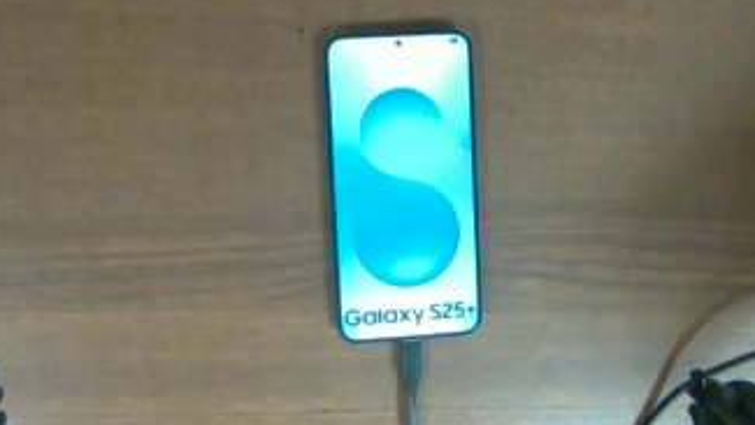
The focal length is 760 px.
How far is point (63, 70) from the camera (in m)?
0.375
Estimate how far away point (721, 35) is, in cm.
41.4
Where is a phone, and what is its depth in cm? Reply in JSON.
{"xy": [403, 168], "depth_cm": 38.9}
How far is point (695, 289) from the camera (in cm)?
42.1
